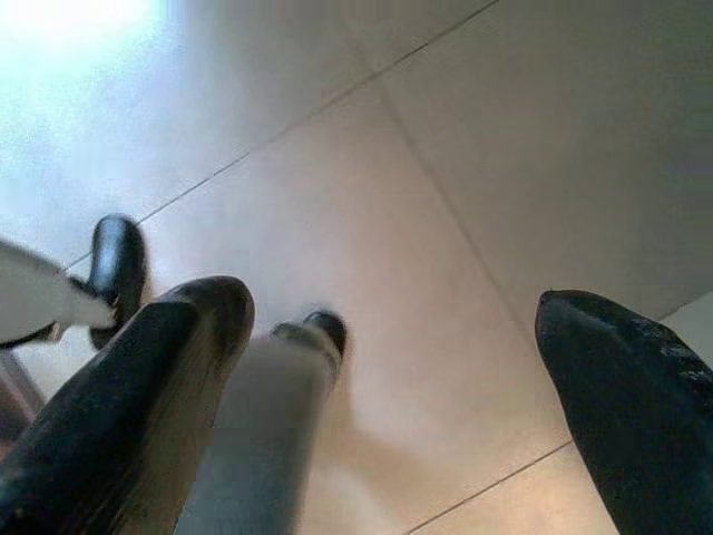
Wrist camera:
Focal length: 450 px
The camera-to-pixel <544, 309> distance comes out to 3.8 in.
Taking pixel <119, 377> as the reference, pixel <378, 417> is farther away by 22.4 in.
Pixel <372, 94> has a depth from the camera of 23.4 in.
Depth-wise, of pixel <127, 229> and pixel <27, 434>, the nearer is pixel <27, 434>.
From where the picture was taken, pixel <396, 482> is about 24.9 in away.
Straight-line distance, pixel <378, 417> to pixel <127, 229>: 17.0 in.
